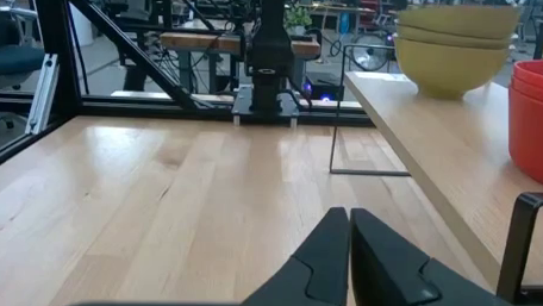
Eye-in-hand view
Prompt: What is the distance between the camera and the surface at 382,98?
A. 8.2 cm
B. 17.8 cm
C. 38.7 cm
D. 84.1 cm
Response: C.

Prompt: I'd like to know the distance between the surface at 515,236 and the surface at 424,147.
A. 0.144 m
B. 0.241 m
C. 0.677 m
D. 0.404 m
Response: A.

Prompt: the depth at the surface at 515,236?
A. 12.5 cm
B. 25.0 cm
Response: A.

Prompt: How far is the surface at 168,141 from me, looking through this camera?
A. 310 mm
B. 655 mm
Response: B.

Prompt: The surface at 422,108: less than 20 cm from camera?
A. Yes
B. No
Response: B.

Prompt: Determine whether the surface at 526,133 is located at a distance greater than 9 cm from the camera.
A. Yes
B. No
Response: A.

